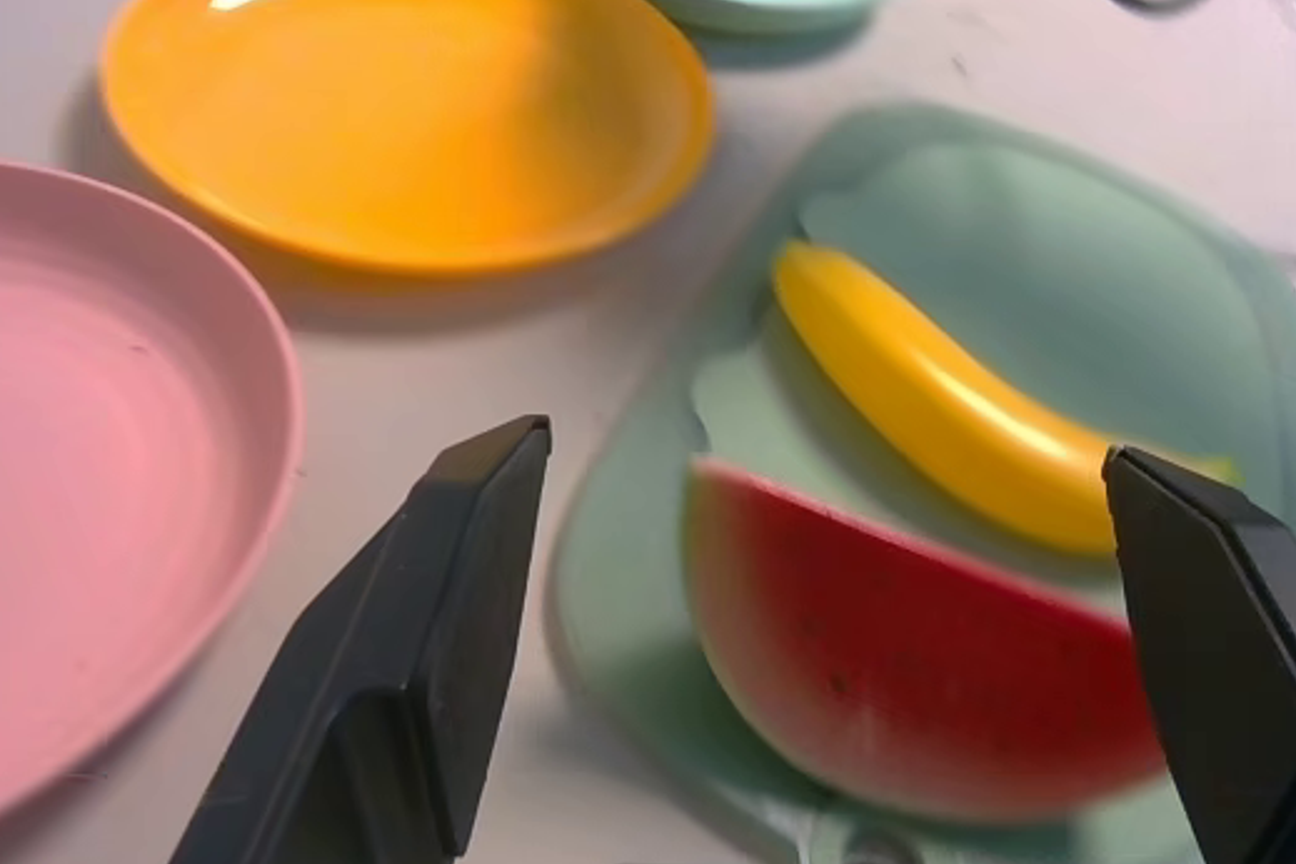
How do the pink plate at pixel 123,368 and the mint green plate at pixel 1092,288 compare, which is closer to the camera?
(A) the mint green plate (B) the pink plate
(B)
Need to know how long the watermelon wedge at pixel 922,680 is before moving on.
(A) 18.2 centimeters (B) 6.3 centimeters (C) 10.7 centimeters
(C)
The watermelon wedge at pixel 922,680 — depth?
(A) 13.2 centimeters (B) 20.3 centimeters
(B)
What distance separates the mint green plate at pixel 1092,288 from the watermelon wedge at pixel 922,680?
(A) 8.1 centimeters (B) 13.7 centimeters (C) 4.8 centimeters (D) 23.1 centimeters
(D)
